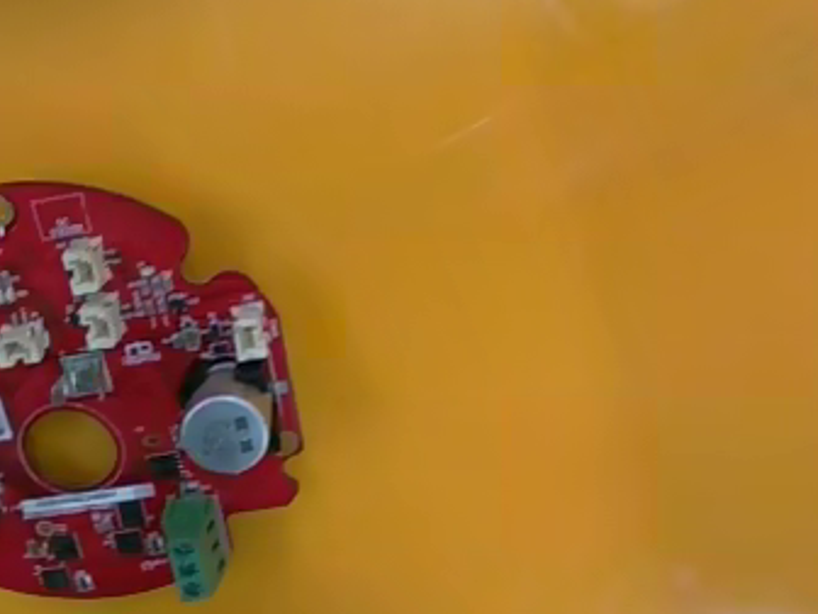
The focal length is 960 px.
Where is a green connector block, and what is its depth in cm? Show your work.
Location: (195, 534)
Opposite edges: (185, 494), (211, 596)
Size in pixels = √((211 - 185)² + (596 - 494)²) = 105 px
Actual size ≈ 2.1 cm
Depth = focal length · actual size / size in pixels = 960 · 2.1 / 105 = 19.2 cm
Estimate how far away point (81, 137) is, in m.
0.180
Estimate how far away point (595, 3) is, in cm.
16.9
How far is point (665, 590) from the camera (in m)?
0.202
